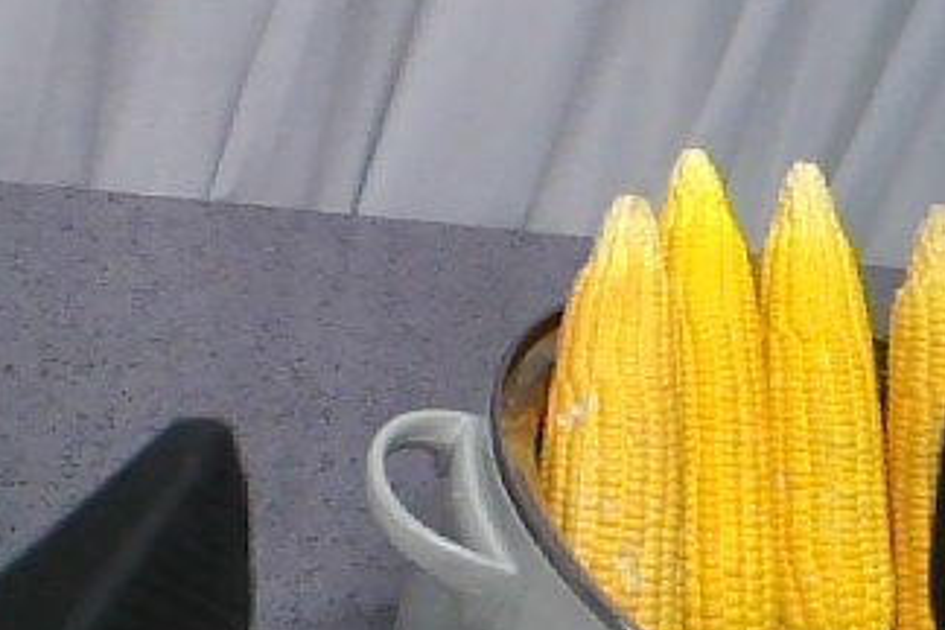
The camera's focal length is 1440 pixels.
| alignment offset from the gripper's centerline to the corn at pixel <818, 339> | right by 3.5 inches, down by 7.5 inches |
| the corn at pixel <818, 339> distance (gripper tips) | 16.5 inches |
